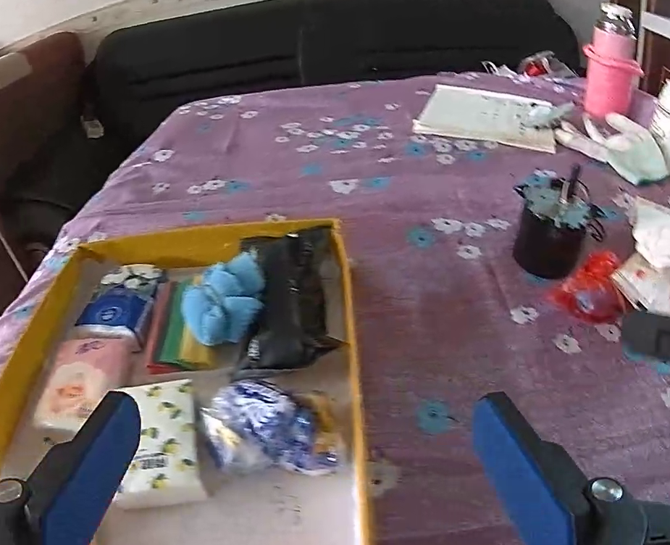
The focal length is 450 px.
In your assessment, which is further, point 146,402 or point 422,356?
point 422,356

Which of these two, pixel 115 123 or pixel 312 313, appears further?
pixel 115 123

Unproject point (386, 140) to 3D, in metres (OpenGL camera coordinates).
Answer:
(0.066, 0.167, -0.545)

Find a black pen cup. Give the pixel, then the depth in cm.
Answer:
[550, 238], 31.0 cm

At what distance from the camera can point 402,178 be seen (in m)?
0.453

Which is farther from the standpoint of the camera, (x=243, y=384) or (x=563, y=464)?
(x=243, y=384)

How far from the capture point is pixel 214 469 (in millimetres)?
225

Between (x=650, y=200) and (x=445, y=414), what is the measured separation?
35.7cm

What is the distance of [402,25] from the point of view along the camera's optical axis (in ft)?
4.578

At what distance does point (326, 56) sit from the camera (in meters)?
1.424

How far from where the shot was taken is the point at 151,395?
0.238 meters

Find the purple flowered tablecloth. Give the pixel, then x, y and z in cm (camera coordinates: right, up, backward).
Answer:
(381, 161), at (5.4, 12.6, -49.7)

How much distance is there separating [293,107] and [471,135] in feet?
0.946

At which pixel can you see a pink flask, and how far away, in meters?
[610, 71], 0.523 meters

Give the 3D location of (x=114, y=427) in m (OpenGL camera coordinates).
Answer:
(-0.052, -0.037, -0.092)

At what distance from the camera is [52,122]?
132.5 centimetres

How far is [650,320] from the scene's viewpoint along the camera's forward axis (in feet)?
0.493

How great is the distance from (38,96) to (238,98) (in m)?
1.083

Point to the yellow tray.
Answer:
[353, 334]

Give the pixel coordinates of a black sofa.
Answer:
(330,37)

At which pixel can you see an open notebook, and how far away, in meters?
[485,113], 0.589 meters

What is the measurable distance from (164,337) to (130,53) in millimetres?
1577

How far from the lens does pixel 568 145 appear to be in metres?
0.504
